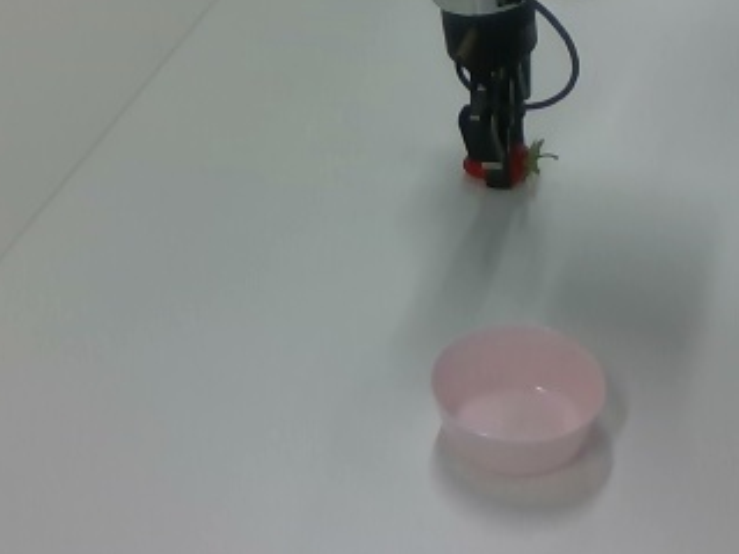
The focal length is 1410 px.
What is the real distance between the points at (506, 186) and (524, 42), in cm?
14.1
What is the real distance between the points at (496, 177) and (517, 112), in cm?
6.7
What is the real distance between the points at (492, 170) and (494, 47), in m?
0.122
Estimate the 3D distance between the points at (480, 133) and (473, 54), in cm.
6.4
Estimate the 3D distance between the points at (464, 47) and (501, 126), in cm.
8.2
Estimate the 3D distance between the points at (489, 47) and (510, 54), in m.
0.019
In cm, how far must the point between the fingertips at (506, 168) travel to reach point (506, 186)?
3.1
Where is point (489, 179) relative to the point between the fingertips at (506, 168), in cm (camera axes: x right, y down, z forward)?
-1.9, 1.1, -3.3
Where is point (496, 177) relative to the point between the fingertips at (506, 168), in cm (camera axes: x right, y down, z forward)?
-1.4, 0.9, -3.8
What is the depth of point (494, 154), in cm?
115.3
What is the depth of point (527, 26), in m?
1.118
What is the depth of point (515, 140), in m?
1.241
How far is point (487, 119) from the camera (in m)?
1.125
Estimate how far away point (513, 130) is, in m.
1.236
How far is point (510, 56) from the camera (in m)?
1.123
